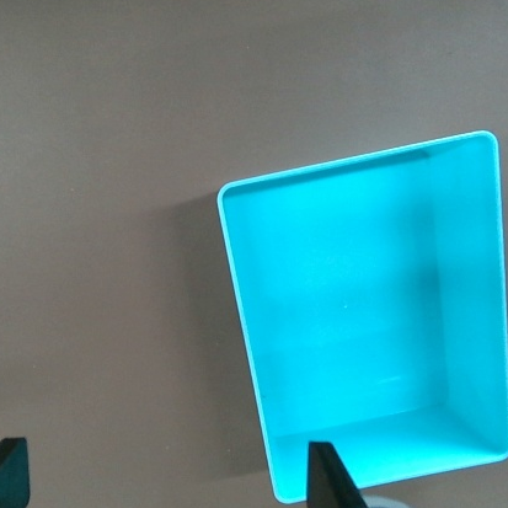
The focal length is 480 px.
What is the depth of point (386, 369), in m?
0.55
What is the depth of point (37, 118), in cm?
47.6
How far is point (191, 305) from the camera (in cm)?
52.4
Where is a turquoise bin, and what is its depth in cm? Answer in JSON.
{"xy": [347, 301], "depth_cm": 52.8}
